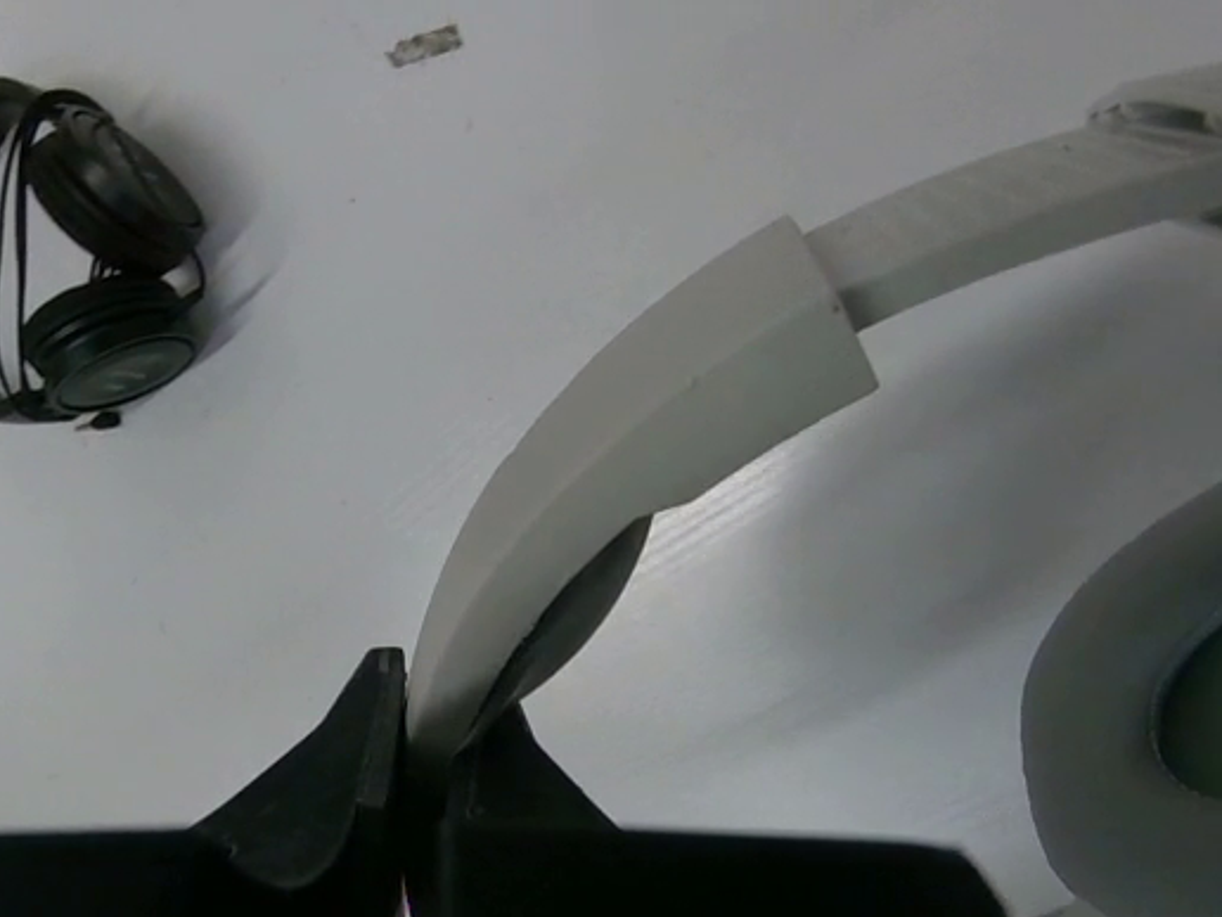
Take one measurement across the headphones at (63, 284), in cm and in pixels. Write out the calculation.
Real size ~ 13.4 cm
Edge pixels: (58, 421), (71, 92)
Size in pixels = sqrt((71 - 58)**2 + (421 - 92)**2) = 329 px
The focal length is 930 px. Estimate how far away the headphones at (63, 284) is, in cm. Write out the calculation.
Distance from the camera = focal length * real size / size in pixels = 930 * 13.4 / 329 = 37.9 cm
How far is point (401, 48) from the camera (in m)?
0.36
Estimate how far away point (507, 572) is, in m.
0.09
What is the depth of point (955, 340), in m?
0.30
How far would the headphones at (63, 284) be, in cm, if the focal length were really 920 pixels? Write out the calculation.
Distance from the camera = focal length * real size / size in pixels = 920 * 13.4 / 329 = 37.5 cm
